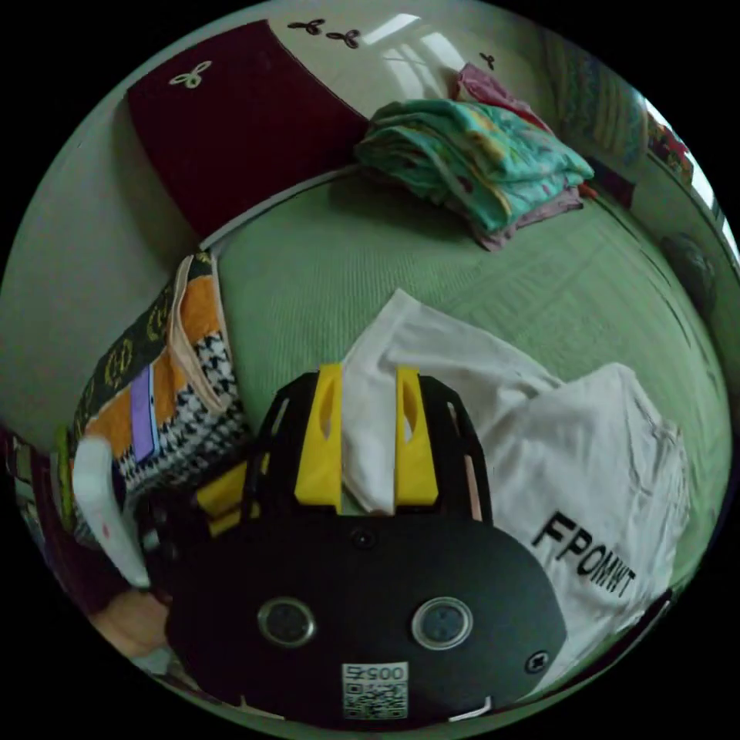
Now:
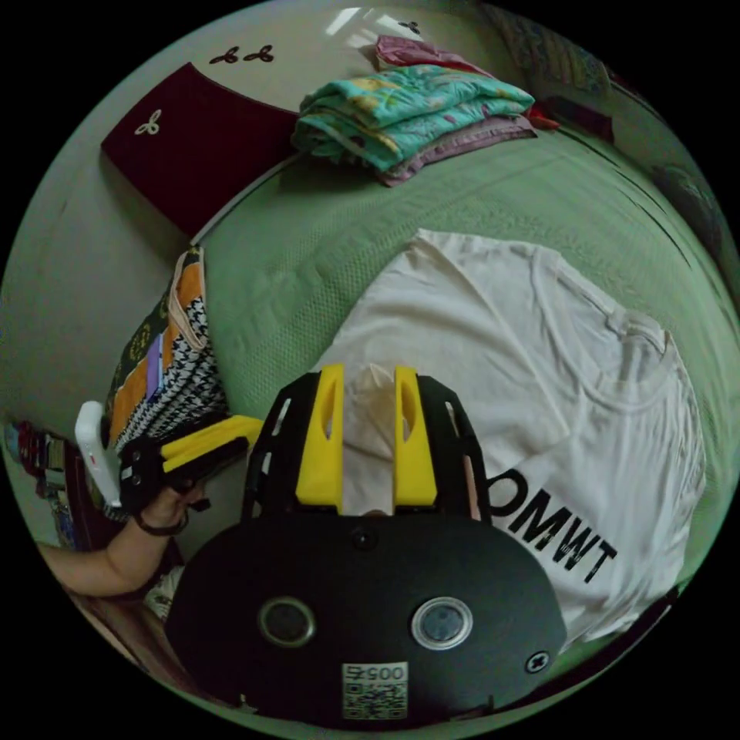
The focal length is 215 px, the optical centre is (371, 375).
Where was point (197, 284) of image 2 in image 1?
[212, 310]
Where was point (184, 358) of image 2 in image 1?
[195, 420]
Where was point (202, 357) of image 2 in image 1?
[222, 420]
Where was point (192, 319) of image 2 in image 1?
[207, 365]
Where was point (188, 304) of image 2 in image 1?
[199, 339]
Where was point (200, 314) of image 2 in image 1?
[221, 361]
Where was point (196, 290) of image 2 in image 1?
[212, 321]
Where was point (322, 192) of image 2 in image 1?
[404, 227]
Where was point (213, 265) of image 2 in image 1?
[238, 287]
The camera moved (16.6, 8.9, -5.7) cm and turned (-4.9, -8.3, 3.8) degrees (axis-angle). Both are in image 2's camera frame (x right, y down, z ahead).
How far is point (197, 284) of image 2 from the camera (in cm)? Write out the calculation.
Same point in image 1: (212, 310)
Lens distortion: too large to triangulate
Depth ≈ 35.5 cm
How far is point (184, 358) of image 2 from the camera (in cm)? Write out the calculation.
Same point in image 1: (195, 420)
Lens distortion: too large to triangulate
Depth ≈ 33.1 cm
